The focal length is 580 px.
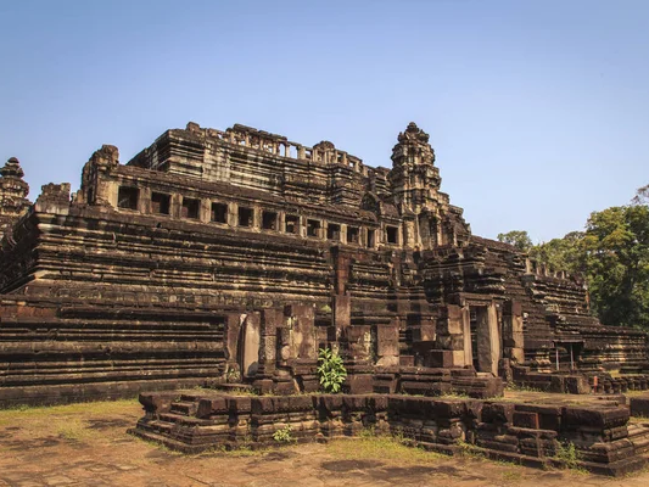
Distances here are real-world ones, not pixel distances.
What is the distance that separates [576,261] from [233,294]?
3890 cm

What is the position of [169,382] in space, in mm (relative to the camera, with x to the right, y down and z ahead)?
(-4474, 4034, 16883)

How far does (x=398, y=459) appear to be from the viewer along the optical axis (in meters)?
8.97

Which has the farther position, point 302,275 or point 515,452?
point 302,275

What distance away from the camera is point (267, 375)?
12.1 metres

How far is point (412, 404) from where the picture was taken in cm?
1051

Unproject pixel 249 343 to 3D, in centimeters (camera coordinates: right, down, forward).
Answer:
(-193, 257, 1494)

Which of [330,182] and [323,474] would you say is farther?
[330,182]

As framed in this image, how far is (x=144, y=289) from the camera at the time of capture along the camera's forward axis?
19.3 meters

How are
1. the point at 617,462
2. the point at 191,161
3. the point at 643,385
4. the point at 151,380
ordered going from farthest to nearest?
the point at 191,161, the point at 643,385, the point at 151,380, the point at 617,462

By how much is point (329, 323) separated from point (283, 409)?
404 inches

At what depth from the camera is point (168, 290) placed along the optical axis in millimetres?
19785

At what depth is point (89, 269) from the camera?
1851 centimetres

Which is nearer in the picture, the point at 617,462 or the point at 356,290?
the point at 617,462

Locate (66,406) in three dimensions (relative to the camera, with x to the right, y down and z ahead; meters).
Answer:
(-6.48, 4.08, 14.63)

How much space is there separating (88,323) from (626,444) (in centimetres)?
1338

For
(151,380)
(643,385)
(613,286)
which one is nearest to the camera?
(151,380)

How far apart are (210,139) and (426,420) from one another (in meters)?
24.0

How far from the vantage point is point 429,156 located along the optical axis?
1383 inches

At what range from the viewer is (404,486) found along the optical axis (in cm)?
734

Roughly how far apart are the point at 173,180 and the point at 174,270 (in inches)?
159

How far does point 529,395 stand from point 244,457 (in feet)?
22.5

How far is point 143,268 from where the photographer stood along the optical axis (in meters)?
19.6
